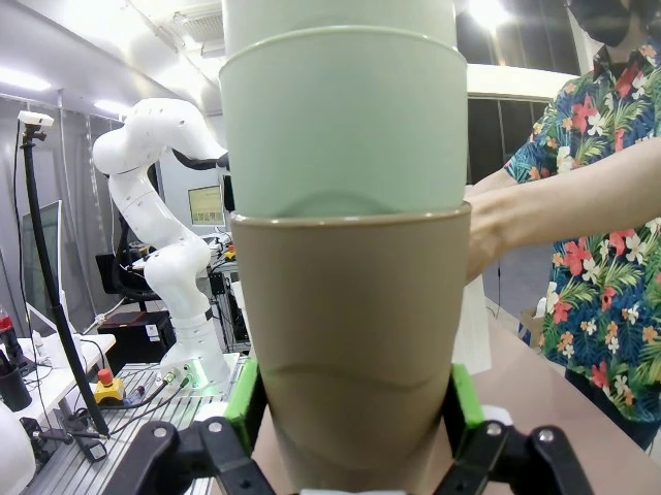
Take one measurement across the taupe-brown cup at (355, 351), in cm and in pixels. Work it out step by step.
Actual size: about 6.0 cm
Endpoints: (257, 357), (453, 347)
Size in pixels = sqrt((453 - 257)^2 + (357 - 347)^2) = 196 px
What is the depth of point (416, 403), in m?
0.104
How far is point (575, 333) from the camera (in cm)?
62.4
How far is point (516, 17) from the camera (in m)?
4.553
